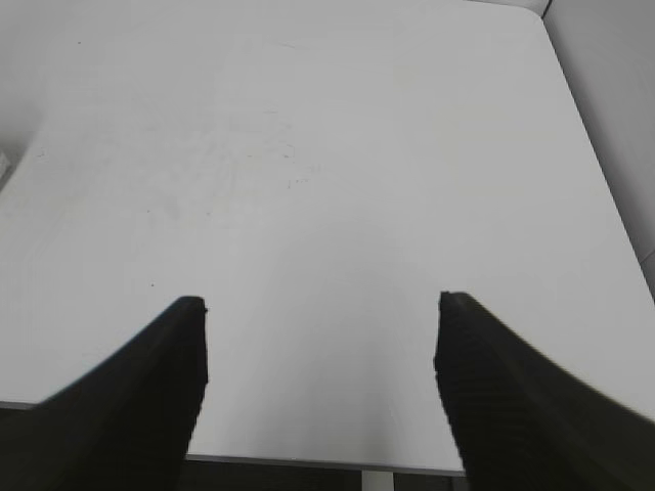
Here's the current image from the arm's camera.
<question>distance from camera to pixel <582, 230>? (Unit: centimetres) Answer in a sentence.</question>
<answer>The camera is separated from pixel <582, 230> by 45.7 centimetres.</answer>
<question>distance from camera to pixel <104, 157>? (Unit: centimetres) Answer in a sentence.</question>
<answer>The camera is separated from pixel <104, 157> by 45.5 centimetres.</answer>
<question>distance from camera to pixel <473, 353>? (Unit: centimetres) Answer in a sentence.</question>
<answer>The camera is separated from pixel <473, 353> by 9.7 centimetres.</answer>
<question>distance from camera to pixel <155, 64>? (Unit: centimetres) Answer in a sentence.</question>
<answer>The camera is separated from pixel <155, 64> by 54.0 centimetres.</answer>
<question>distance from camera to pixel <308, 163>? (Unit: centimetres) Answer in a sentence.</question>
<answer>The camera is separated from pixel <308, 163> by 47.5 centimetres.</answer>
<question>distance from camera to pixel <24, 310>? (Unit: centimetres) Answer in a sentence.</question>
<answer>The camera is separated from pixel <24, 310> by 36.0 centimetres.</answer>
